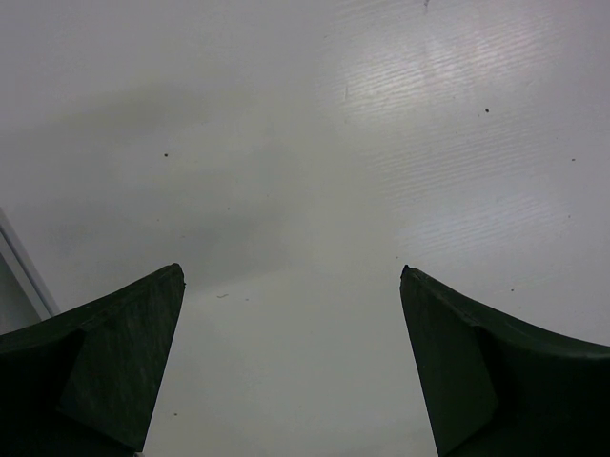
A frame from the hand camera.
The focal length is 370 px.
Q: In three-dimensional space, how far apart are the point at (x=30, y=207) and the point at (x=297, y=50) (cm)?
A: 23.7 centimetres
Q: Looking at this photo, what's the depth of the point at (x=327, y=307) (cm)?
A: 33.5 centimetres
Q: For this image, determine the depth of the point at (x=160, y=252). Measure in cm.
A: 30.8 centimetres
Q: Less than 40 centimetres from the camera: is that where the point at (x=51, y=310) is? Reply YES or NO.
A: YES
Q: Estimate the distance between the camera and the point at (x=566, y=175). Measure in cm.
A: 30.9 centimetres
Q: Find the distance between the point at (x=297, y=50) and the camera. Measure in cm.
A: 26.5 centimetres
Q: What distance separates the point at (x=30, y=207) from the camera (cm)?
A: 28.8 centimetres
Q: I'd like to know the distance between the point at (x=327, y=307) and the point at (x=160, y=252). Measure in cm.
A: 15.0 centimetres
